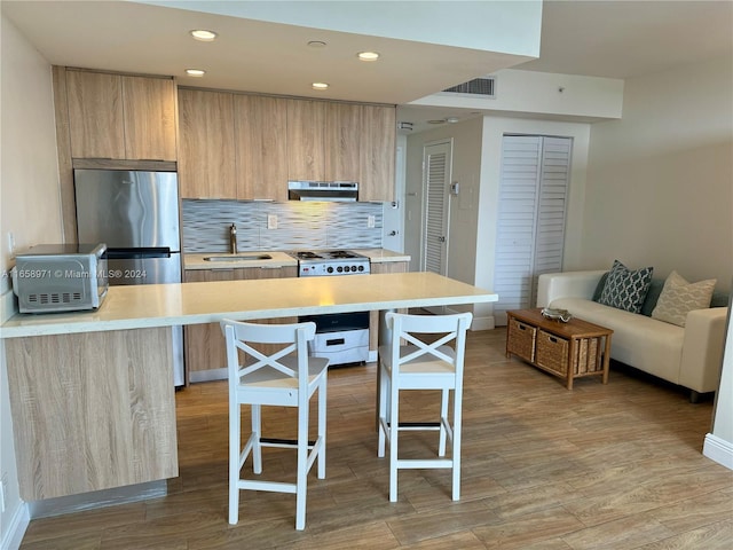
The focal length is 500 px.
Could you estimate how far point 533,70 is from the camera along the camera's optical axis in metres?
4.74

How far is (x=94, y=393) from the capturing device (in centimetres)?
219

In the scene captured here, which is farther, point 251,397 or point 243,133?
point 243,133

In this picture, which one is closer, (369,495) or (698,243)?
(369,495)

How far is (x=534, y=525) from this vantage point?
2.27 m

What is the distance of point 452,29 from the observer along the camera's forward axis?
8.43 feet

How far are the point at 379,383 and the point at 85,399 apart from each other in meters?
1.49

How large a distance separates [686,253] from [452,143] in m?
2.62

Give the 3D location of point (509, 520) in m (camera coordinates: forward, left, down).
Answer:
(2.30, -0.66, 1.14)

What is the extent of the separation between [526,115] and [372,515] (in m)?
4.14

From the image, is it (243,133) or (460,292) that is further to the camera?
(243,133)

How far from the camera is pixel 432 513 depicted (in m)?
2.34

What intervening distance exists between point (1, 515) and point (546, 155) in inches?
213

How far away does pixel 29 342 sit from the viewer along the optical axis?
2059 millimetres

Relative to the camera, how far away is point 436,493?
2.50 meters

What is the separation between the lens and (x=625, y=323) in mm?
4121

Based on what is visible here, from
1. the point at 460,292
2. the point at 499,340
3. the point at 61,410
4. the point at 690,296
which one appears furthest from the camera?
the point at 499,340

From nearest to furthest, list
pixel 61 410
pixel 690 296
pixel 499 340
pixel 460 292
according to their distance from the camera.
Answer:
1. pixel 61 410
2. pixel 460 292
3. pixel 690 296
4. pixel 499 340

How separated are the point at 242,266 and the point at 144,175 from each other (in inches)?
36.7

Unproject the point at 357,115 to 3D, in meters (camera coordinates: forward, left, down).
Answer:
(4.38, 0.08, -1.41)

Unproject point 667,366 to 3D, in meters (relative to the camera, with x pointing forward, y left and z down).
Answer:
(3.75, -2.27, 0.69)

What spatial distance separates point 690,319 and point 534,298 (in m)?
2.16

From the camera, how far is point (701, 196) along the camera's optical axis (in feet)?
14.2
